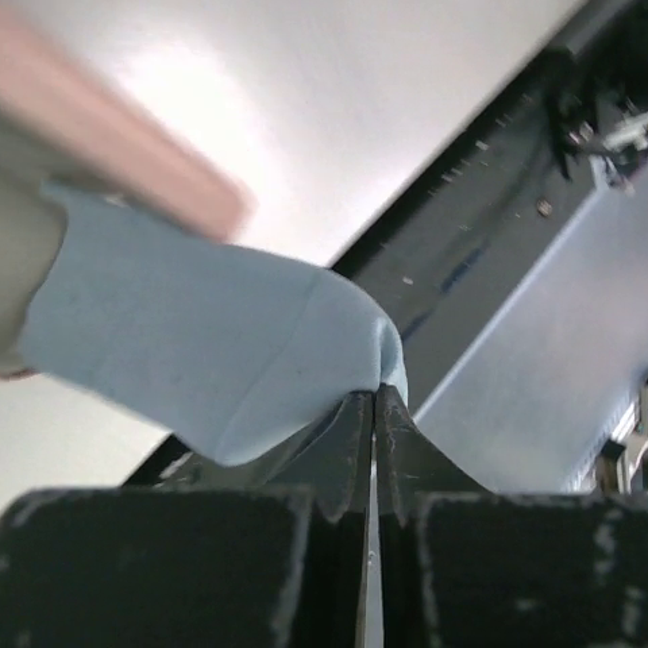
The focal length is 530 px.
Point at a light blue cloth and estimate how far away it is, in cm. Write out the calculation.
Position in the image: (231, 344)
Edge pixels: (179, 435), (239, 247)
Size in the image = √((239 - 179)² + (435 - 247)²) = 197 px
Actual size ≈ 5.8 cm
Distance = focal length × actual size / size in the image = 530 × 5.8 / 197 = 15.6 cm
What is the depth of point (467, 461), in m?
0.43
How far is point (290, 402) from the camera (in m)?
0.14
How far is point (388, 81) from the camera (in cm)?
24.7
